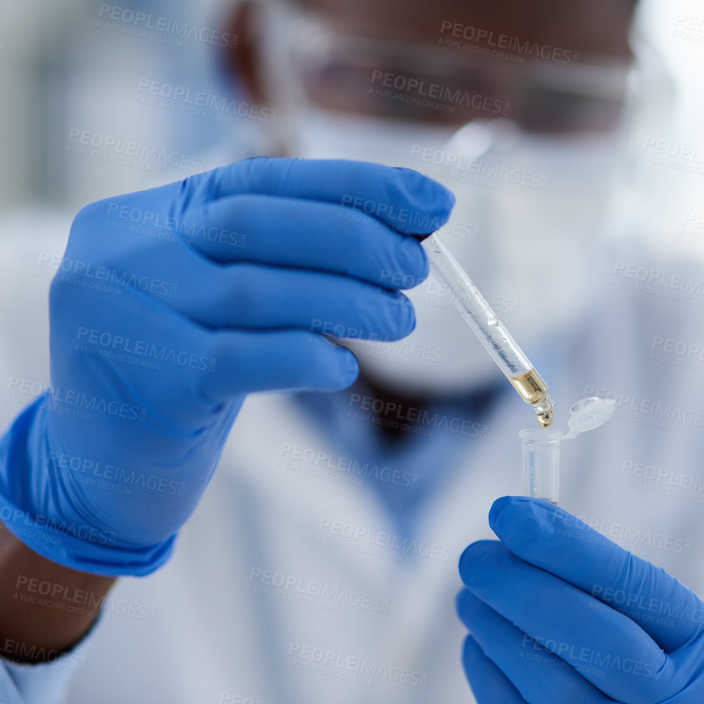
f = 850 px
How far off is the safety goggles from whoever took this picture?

Close to 15.9in.

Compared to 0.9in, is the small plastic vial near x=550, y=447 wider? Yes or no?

No.

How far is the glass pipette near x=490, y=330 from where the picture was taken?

Close to 9.7in.

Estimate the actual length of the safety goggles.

6.2in end to end.

